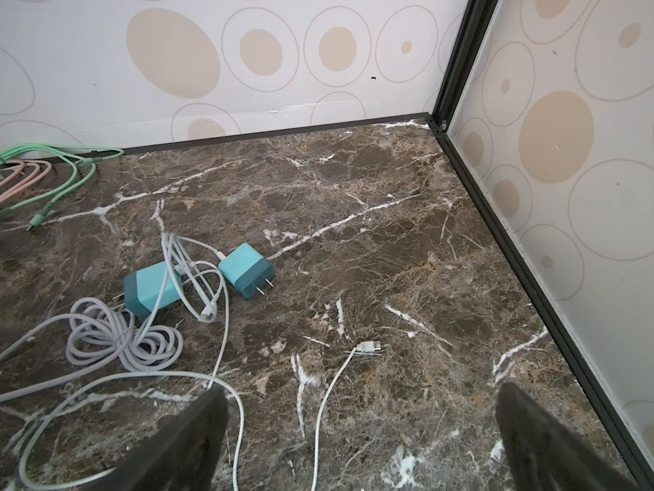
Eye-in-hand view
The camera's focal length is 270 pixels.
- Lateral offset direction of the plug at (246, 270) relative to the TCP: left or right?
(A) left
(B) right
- (A) left
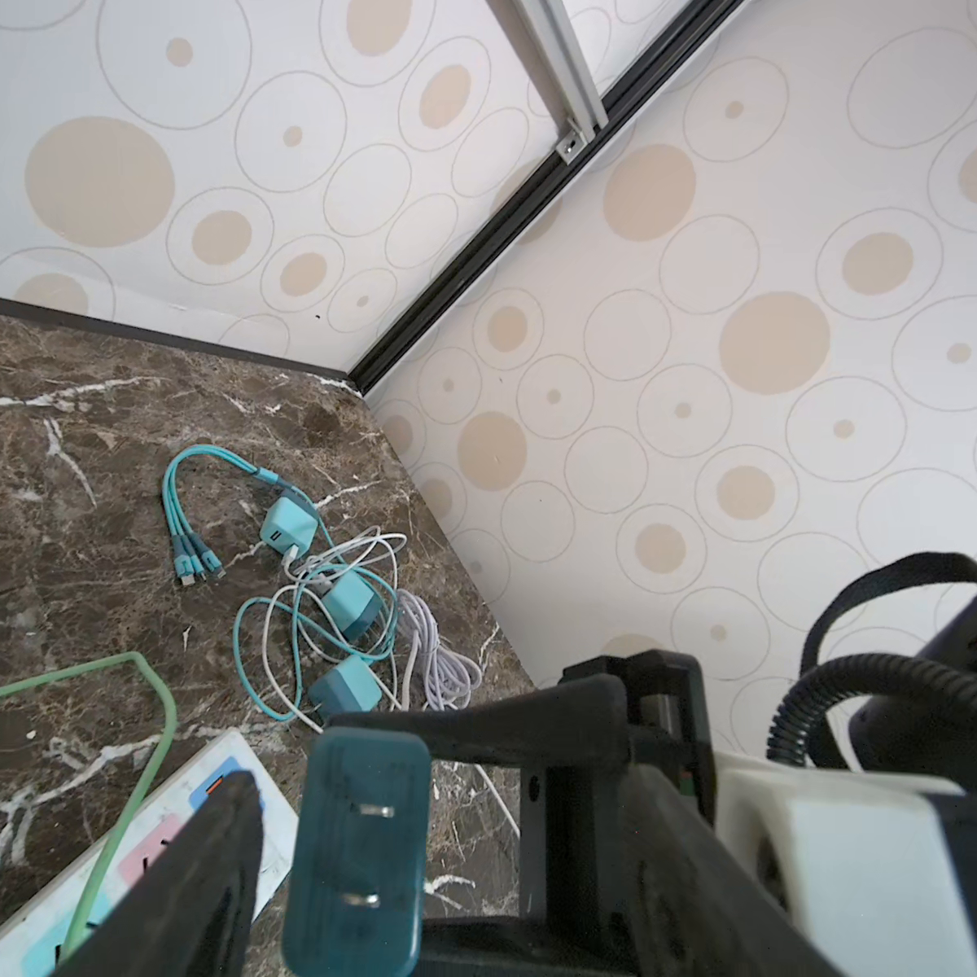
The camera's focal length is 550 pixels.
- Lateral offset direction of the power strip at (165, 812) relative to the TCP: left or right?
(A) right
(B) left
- (B) left
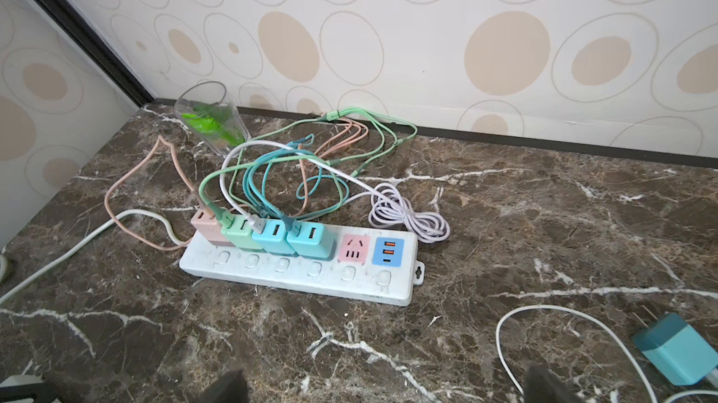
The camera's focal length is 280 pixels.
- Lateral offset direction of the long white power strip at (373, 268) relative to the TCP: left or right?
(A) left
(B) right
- (A) left
